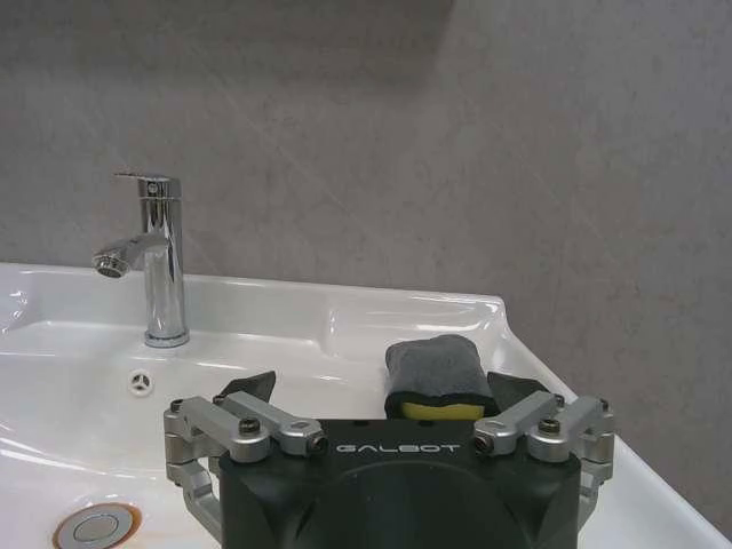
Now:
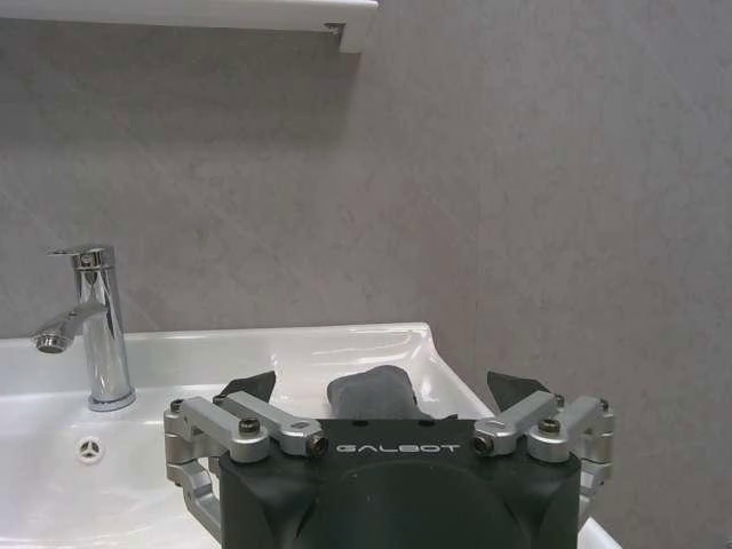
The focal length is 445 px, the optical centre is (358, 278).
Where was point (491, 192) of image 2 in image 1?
[590, 157]
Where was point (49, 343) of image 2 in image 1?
[109, 266]
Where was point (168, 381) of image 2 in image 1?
[222, 327]
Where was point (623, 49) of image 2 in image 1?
out of view
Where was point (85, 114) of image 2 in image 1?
[165, 44]
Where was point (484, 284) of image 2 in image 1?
[570, 260]
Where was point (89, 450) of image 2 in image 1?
[140, 383]
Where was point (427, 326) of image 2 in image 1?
[500, 300]
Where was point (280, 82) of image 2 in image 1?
[367, 19]
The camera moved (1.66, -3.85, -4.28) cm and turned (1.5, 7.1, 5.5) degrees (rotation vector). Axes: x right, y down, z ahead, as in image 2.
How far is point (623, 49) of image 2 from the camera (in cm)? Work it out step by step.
Match in image 1: out of view, so can't triangulate
Depth ≈ 61.6 cm
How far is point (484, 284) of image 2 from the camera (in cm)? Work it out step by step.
Match in image 1: (570, 260)
Lens distortion: small
Without the rotation = (570, 260) rotated by (-1.5, -7.1, -5.5) degrees = (504, 256)
Shift in y = 256 − 284 = -28 px
Pixels from centre = 256 − 278 = -22 px
Depth = (focal length × move down − pixels from centre × move ahead) ÷ shift = (445 × (-3.85) − (-22) × (-4.28)) ÷ (-28) = (-1713.25 − 94.16) ÷ (-28) = -1807.41 ÷ (-28) = 64.6 cm
